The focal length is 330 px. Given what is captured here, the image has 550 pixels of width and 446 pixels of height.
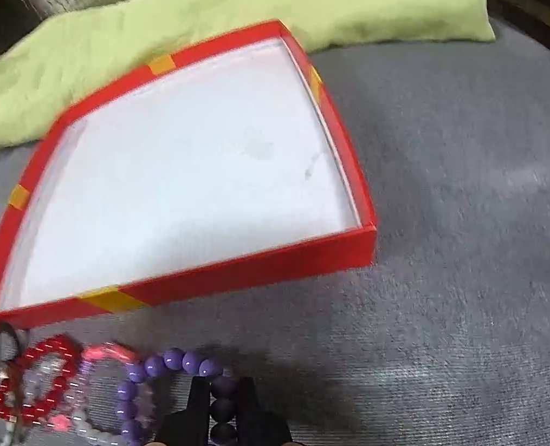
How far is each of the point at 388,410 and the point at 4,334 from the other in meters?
0.25

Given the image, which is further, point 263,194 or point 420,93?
point 420,93

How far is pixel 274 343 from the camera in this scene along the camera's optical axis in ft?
0.43

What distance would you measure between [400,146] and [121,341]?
0.643ft

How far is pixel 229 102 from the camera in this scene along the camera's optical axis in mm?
251

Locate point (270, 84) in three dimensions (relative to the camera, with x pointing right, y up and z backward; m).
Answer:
(0.000, 0.113, -0.255)

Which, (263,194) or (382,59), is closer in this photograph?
(263,194)

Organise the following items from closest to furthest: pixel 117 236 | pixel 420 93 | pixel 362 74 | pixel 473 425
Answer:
1. pixel 473 425
2. pixel 117 236
3. pixel 420 93
4. pixel 362 74

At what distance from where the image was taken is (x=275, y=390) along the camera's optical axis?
0.12 metres

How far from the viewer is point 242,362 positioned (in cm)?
13.0

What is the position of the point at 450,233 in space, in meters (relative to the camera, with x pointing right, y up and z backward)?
(0.089, 0.000, -0.152)

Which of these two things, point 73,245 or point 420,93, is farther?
point 420,93

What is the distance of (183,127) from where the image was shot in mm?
245

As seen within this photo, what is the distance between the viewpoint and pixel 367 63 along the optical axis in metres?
0.27

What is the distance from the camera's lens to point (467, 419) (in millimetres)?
96

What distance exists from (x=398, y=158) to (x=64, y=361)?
8.74 inches

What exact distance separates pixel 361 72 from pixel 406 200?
152 mm

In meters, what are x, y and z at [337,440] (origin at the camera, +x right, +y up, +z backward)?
(0.026, -0.078, -0.103)

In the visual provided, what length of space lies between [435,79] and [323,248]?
216 millimetres

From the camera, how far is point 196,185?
0.20 m

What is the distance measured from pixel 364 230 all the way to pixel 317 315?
0.137ft

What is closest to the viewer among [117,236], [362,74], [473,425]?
[473,425]

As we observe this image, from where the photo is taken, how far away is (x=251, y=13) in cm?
30.1
